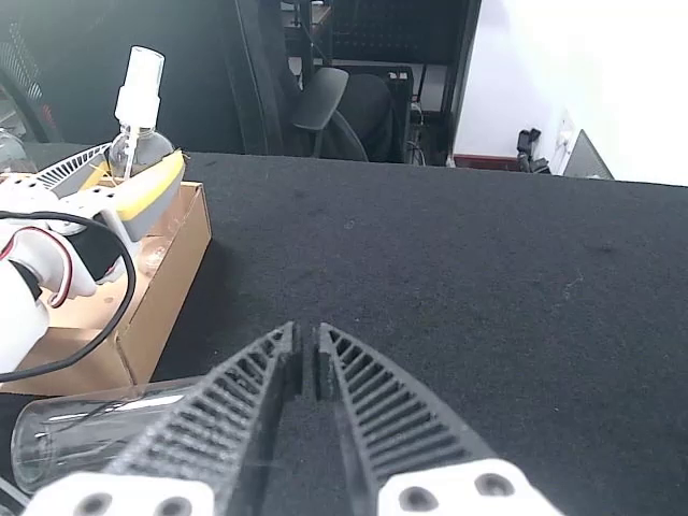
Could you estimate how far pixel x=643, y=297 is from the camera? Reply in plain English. The camera sees pixel x=643, y=297 at a depth of 0.322 m.
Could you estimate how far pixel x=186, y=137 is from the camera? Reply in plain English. The camera sees pixel x=186, y=137 at a depth of 0.712 m.
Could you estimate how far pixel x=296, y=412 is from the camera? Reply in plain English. The camera sees pixel x=296, y=412 at a depth of 0.261 m.
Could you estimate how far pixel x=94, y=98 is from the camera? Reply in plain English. The camera sees pixel x=94, y=98 at a depth of 0.685 m.
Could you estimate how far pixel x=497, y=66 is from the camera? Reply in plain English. The camera sees pixel x=497, y=66 at a depth of 1.510 m.
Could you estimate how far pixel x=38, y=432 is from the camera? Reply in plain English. The camera sees pixel x=38, y=432 at a depth of 0.239 m.
